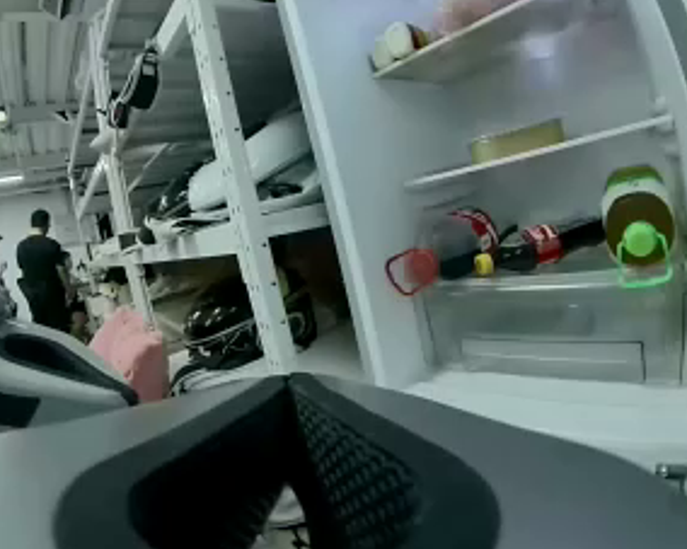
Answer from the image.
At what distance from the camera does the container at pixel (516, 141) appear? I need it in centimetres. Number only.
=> 54.5
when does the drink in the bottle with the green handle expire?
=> can't tell from the photo
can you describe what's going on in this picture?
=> an open fridge on the right has bottles lying on a shelf, with a few other items on the shelves above. to the left there's a white metal rack holding assorted gear, and someone in dark clothes is standing in the background. a dark gray gripper fills the bottom of the view.
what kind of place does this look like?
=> it looks like a workshop or storage area with metal shelving.
